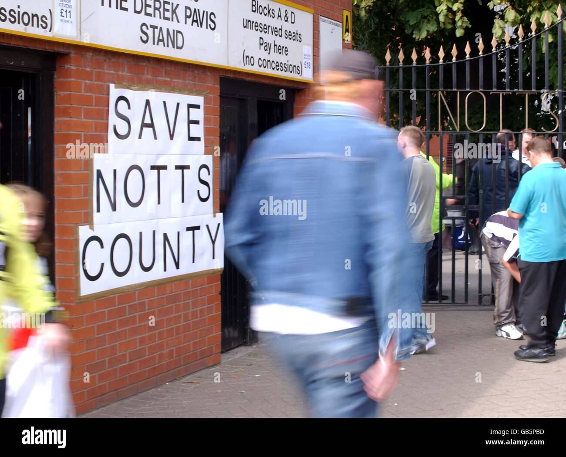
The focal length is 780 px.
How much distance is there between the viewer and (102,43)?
5.37m

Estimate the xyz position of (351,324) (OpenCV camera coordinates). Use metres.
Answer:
(0.24, 0.34, 2.76)

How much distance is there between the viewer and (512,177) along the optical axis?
9383mm

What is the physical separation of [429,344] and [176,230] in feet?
9.12

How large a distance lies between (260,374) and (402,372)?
4.00ft

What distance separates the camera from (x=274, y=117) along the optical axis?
27.4 ft

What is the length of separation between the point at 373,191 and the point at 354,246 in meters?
0.21

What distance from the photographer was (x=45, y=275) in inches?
133

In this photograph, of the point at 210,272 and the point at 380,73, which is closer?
the point at 210,272

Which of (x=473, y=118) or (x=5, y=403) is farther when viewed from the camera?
(x=473, y=118)

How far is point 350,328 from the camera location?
2.76 metres

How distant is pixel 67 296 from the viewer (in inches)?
205

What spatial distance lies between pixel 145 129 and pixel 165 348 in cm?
174

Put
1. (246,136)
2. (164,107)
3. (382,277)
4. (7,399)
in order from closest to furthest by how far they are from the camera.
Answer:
1. (382,277)
2. (7,399)
3. (164,107)
4. (246,136)

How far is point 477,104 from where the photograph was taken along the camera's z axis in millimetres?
16984

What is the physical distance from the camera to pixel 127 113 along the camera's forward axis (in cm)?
575

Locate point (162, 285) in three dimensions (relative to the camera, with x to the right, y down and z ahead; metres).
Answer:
(-0.95, 0.45, 6.14)

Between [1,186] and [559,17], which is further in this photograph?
[559,17]

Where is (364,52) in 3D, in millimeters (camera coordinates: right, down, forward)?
(312, -672, 2984)

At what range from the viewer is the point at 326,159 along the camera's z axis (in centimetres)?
279

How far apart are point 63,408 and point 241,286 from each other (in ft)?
14.7

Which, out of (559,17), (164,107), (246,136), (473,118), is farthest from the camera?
(473,118)

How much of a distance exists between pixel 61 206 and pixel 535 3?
11.0 m
